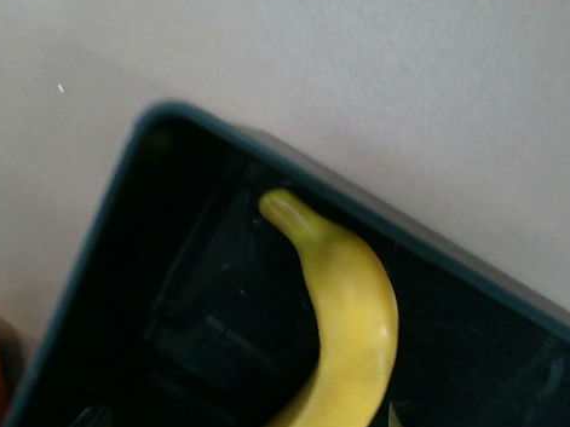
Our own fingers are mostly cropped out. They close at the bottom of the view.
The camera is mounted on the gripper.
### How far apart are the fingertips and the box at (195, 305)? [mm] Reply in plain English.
Straight-line range from the fingertips to the box at (195, 305): 102 mm.

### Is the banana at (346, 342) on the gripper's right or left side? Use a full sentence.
The banana at (346, 342) lies to the gripper's right.

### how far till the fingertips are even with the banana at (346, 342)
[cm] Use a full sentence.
The banana at (346, 342) lies ahead of the gripper tips, along the gripper axis, by 4.6 cm.

